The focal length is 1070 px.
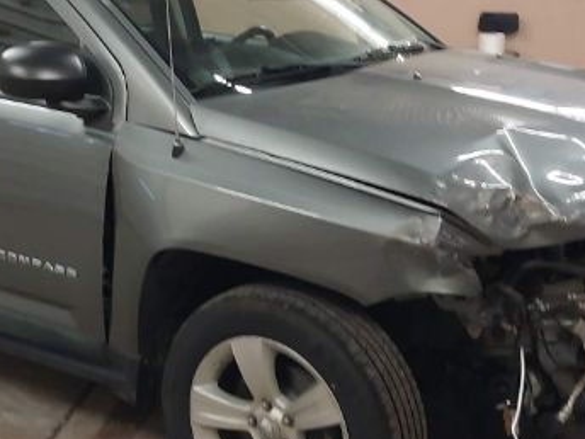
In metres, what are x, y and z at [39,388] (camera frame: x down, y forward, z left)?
(0.63, 3.92, 0.94)

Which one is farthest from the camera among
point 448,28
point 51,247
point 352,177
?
point 448,28

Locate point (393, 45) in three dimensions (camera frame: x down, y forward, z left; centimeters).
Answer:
(-62, 383, -35)

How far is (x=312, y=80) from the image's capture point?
324 cm

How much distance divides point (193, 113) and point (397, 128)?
1.78ft

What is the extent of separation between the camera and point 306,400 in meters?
2.74

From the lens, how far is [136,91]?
295 cm

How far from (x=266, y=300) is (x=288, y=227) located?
0.21 metres

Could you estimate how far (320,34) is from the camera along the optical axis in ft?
12.0

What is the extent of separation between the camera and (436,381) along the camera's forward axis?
311 centimetres

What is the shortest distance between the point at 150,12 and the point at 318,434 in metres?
1.34

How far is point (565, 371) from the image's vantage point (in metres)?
2.78

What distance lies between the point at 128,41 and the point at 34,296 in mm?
852

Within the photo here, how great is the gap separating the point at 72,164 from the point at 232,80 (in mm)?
522

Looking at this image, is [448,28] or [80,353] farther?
[448,28]

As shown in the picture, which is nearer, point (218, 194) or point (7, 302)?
point (218, 194)

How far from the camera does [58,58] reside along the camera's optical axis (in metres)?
2.89

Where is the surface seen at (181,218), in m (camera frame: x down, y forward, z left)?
(0.00, 2.83, 0.30)

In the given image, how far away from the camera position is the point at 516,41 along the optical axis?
8707 mm

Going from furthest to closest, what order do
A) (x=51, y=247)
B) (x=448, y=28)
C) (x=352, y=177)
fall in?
1. (x=448, y=28)
2. (x=51, y=247)
3. (x=352, y=177)

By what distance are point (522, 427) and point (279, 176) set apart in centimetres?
94

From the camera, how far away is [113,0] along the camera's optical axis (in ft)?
10.2
